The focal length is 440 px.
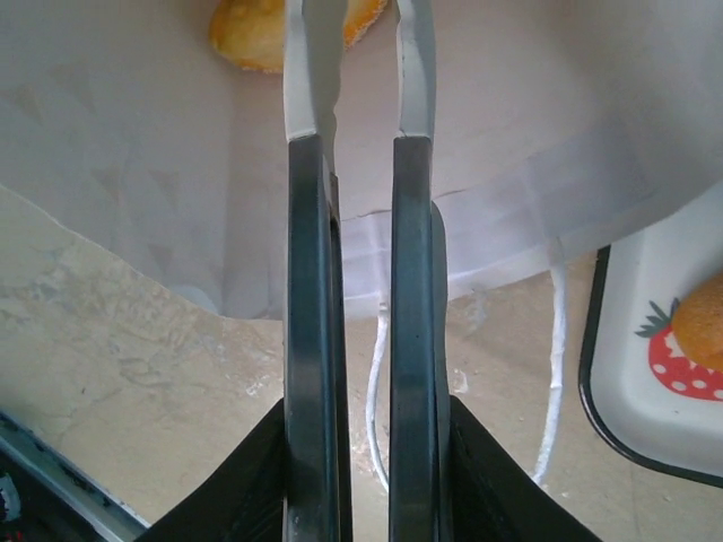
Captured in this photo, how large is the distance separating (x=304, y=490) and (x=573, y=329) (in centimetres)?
21.7

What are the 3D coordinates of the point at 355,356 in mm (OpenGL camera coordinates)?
(-4, -57, -286)

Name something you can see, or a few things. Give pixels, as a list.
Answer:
- orange roll (266,27)

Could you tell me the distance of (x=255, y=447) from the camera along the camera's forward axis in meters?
0.070

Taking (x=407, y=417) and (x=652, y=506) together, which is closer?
(x=407, y=417)

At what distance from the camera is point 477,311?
264 millimetres

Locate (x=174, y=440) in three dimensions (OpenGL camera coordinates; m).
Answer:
(-0.140, -0.129, -0.328)

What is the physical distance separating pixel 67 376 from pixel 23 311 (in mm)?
74

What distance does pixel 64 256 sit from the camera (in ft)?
1.192

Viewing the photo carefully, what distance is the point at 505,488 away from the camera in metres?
0.059

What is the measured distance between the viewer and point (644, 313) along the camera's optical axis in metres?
0.235

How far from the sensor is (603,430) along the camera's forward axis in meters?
0.225

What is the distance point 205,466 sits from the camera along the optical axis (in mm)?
320

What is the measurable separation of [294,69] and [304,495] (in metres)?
0.081

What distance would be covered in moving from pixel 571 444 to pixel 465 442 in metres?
0.216

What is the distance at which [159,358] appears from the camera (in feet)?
1.093

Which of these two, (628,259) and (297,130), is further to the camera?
(628,259)

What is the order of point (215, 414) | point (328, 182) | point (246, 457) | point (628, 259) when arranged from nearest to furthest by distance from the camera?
point (246, 457)
point (328, 182)
point (628, 259)
point (215, 414)
